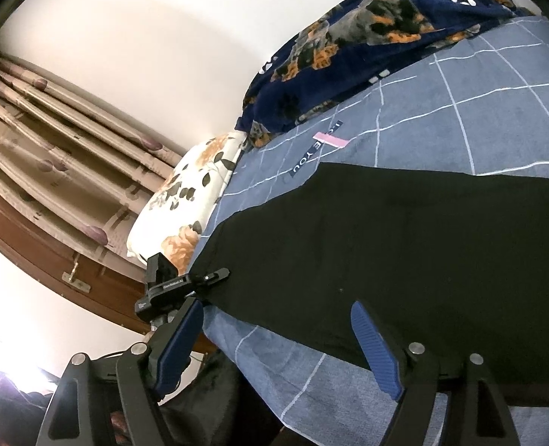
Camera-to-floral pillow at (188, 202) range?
about 78.2 centimetres
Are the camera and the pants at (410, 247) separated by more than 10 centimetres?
yes
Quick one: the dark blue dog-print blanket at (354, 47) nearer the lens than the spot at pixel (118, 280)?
yes
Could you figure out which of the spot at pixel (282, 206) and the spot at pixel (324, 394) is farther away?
the spot at pixel (282, 206)
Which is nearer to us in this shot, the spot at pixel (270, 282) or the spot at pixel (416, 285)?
the spot at pixel (416, 285)
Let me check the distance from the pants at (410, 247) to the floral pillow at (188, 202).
about 74.6 centimetres
